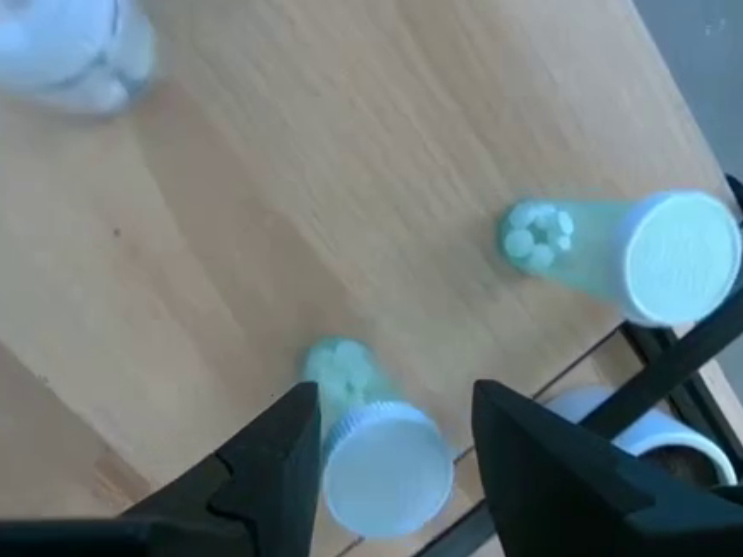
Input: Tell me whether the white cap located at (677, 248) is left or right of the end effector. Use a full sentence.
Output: To reach the white cap located at (677, 248), the hand has to go right.
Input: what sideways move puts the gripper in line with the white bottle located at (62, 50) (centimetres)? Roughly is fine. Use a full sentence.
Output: Relative to the jaws, the side-to-side position of the white bottle located at (62, 50) is 6 cm to the left.
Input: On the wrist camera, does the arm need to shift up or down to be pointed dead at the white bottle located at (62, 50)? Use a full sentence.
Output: To line up on the white bottle located at (62, 50), the camera view shows the gripper should go up.
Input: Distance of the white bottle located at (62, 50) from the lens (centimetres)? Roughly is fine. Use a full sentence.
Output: The camera's distance to the white bottle located at (62, 50) comes out to 9 cm.
